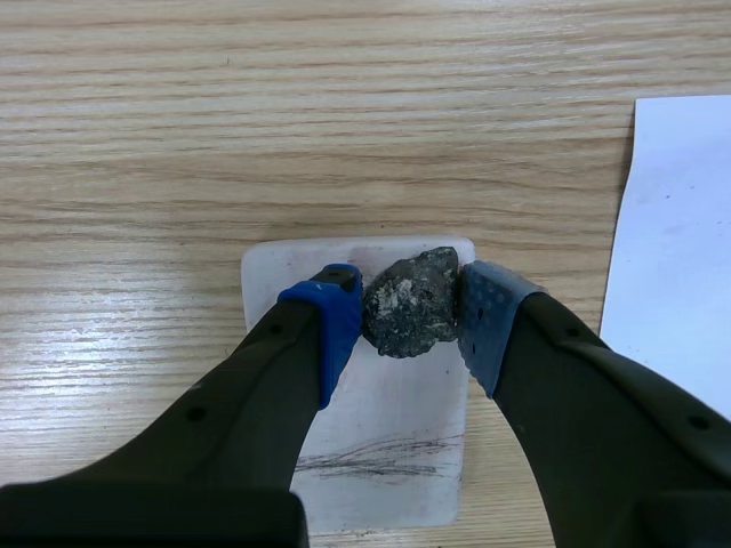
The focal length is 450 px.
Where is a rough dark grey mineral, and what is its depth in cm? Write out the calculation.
Position in the image: (409, 303)
Endpoints: (363, 302), (455, 302)
Size in pixels = 455 - 363 = 92 px
Physical size ~ 2.7 cm
Distance from the camera = focal length * physical size / size in pixels = 450 * 2.7 / 92 = 13.2 cm
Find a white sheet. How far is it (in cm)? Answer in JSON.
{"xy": [666, 320], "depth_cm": 14.0}
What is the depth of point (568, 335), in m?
0.10
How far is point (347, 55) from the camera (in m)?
0.11
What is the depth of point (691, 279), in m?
0.14
